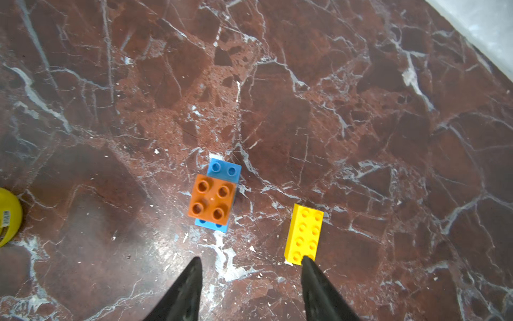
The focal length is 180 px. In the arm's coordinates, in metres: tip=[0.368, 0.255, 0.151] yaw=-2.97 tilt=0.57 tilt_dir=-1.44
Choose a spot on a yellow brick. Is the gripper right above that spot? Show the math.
Yellow brick: pixel (307, 217)
Where the gripper would land: (248, 216)
Offset right in the image ≈ 0.071 m
Offset up in the image ≈ 0.002 m
Image right, in the arm's axes = (cos(yaw), sin(yaw)) = (cos(-2.97), sin(-2.97)) = (-0.985, -0.171)
Image up, in the arm's axes = (-sin(yaw), cos(yaw)) = (0.171, -0.985)
Move = offset right × image right + offset up × image up = 0.071 × (-0.985, -0.171) + 0.002 × (0.171, -0.985) = (-0.070, -0.014) m
Target = tip + move = (0.368, 0.255) + (-0.070, -0.014) = (0.298, 0.241) m
Distance to move = √((-0.070)² + (-0.014)²) = 0.071 m
Lined up (within 0.02 m)? 0.071 ≥ 0.02, so no
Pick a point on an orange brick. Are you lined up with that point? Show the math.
Orange brick: pixel (212, 193)
Where the gripper would land: (248, 216)
Offset right in the image ≈ -0.029 m
Offset up in the image ≈ 0.032 m
Image right, in the arm's axes = (cos(yaw), sin(yaw)) = (cos(-2.97), sin(-2.97)) = (-0.985, -0.171)
Image up, in the arm's axes = (-sin(yaw), cos(yaw)) = (0.171, -0.985)
Move = offset right × image right + offset up × image up = -0.029 × (-0.985, -0.171) + 0.032 × (0.171, -0.985) = (0.034, -0.027) m
Target = tip + move = (0.368, 0.255) + (0.034, -0.027) = (0.402, 0.228) m
Distance to move = √(0.034² + (-0.027)²) = 0.043 m
Lined up (within 0.02 m)? 0.043 ≥ 0.02, so no
